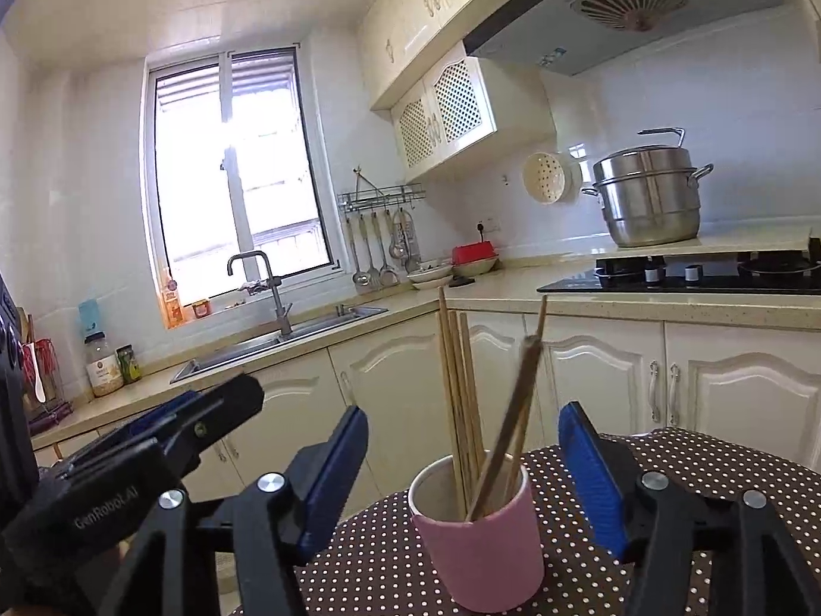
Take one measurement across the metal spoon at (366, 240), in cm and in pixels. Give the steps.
Physical size ≈ 37.0 cm
Endpoints: (361, 212), (376, 288)
Size in pixels = √((376 − 361)² + (288 − 212)²) = 77 px
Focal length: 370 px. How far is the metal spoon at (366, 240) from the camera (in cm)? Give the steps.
Depth = focal length × physical size ÷ size in pixels = 370 × 37.0 ÷ 77 = 177.8 cm
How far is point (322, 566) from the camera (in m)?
0.28
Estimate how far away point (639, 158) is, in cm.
74.0
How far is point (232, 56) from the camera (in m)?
1.27
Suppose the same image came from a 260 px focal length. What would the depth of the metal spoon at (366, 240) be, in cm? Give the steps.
Depth = focal length × physical size ÷ size in pixels = 260 × 37.0 ÷ 77 = 124.9 cm
